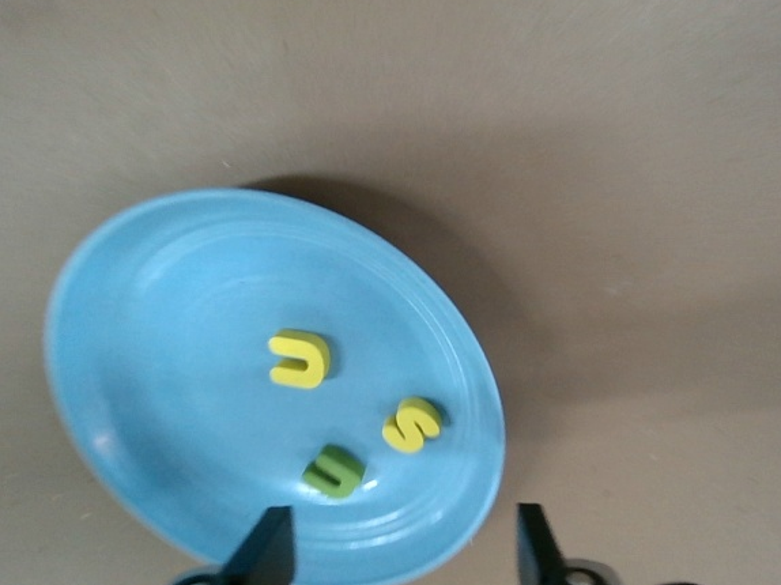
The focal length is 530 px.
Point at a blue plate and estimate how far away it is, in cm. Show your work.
Location: (163, 294)
Edges: (47, 312), (502, 463)
Size in pixels = sqrt((502 - 47)**2 + (463 - 312)**2) = 479 px
Actual size ~ 19.4 cm
Distance = focal length * actual size / size in pixels = 530 * 19.4 / 479 = 21.5 cm
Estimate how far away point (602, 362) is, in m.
0.215
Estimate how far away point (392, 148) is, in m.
0.191
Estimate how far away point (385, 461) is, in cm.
24.4
